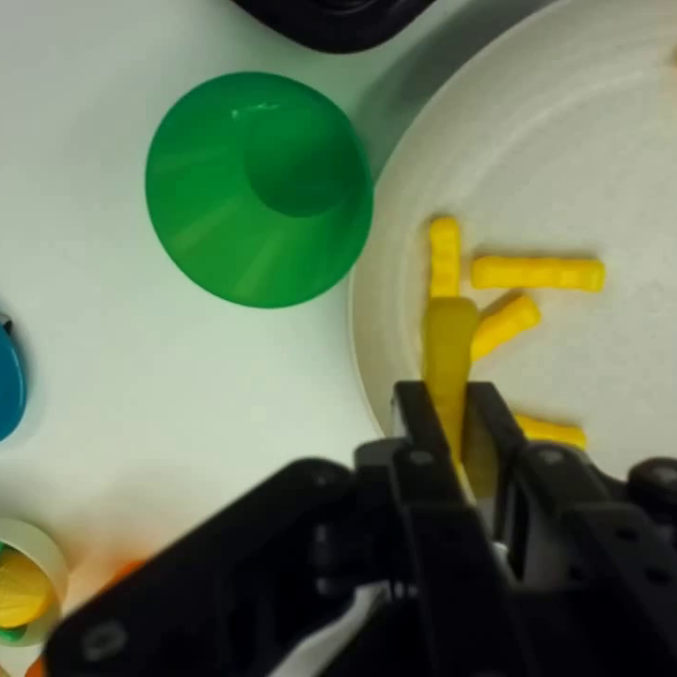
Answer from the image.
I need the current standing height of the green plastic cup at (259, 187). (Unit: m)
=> 0.074
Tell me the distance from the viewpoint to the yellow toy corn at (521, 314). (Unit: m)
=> 0.295
